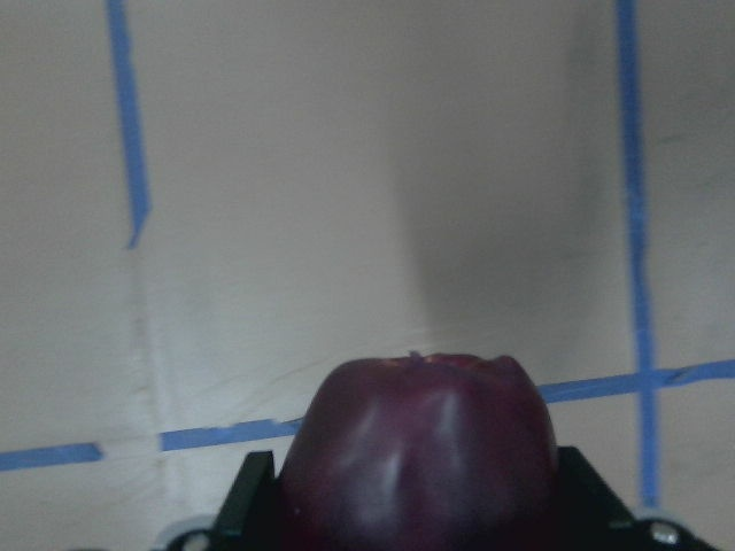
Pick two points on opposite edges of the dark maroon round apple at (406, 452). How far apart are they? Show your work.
Physical size: about 7.4 cm
Edge pixels: (288, 452), (556, 452)
Size in pixels = 556 - 288 = 268 px
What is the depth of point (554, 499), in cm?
13.8
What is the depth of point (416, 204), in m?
0.263
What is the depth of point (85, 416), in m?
0.270
